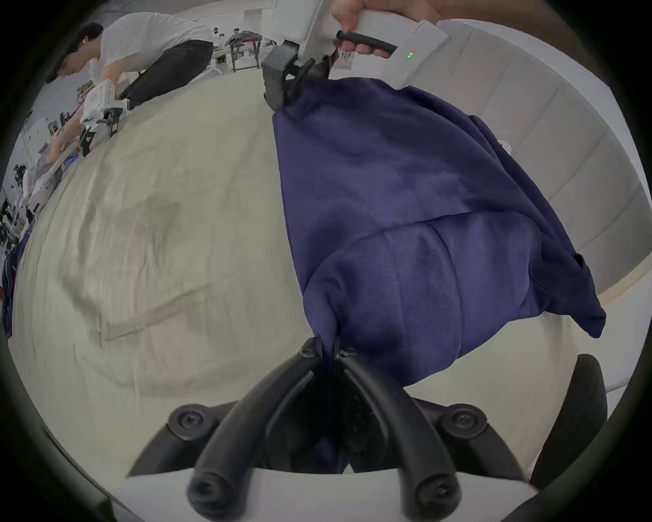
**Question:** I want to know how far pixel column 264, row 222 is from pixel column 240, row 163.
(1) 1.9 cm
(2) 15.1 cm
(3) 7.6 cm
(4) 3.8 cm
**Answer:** (3) 7.6 cm

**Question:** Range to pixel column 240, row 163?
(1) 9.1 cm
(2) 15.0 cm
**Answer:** (2) 15.0 cm

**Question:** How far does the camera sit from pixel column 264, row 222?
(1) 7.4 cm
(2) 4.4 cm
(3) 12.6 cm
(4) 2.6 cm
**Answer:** (3) 12.6 cm

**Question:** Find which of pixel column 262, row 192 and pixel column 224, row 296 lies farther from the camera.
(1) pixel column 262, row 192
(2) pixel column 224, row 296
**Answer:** (1) pixel column 262, row 192

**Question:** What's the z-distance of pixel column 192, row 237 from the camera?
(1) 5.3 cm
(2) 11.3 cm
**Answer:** (2) 11.3 cm

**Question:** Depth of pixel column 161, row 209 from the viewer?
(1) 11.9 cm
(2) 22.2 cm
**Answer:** (1) 11.9 cm

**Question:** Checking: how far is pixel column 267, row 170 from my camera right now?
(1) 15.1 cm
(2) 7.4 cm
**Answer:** (1) 15.1 cm

